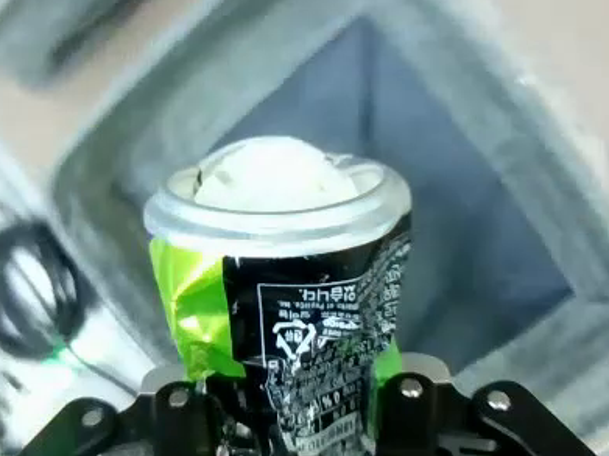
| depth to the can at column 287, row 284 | 11 centimeters |
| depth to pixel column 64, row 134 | 36 centimeters |
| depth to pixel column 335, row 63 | 30 centimeters |
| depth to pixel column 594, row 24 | 28 centimeters |
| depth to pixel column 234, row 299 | 11 centimeters |
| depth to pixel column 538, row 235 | 31 centimeters |
